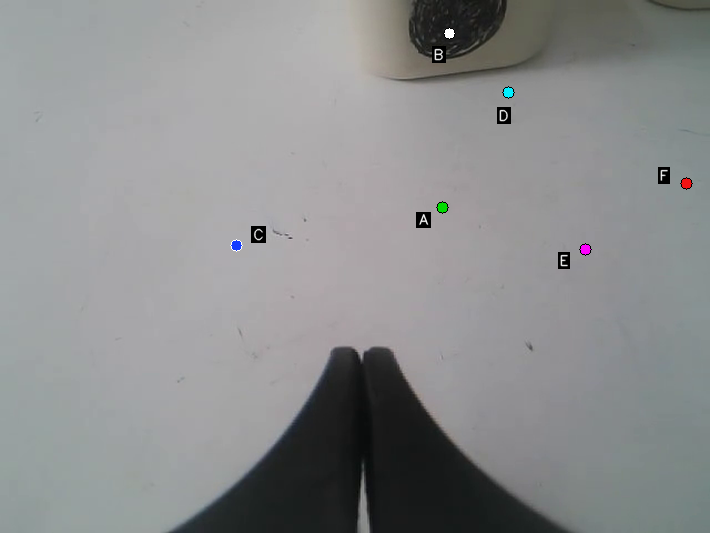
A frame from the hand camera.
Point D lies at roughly 38 centimetres from the camera.
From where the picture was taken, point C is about 32 centimetres away.
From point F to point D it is 12 centimetres.
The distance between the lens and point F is 32 centimetres.
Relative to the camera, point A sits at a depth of 32 centimetres.
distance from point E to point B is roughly 15 centimetres
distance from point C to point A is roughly 12 centimetres
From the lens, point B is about 33 centimetres away.
